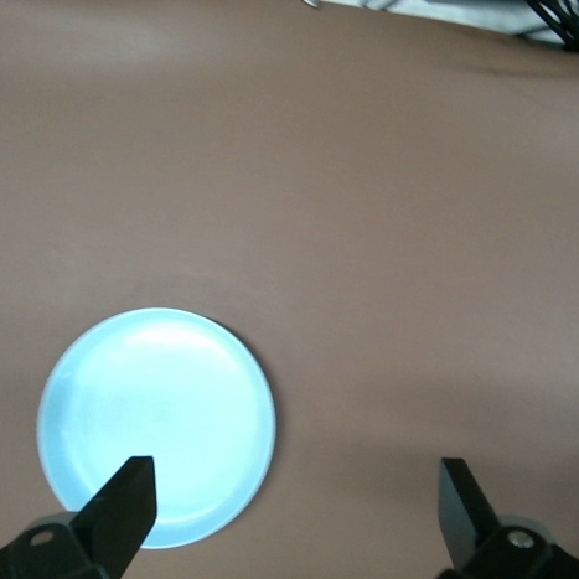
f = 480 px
Is the light blue plate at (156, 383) located on the left relative to the gripper in this image? Yes or no?

yes

How much reach is still needed along the approach axis to get level with the light blue plate?

approx. 22.3 centimeters

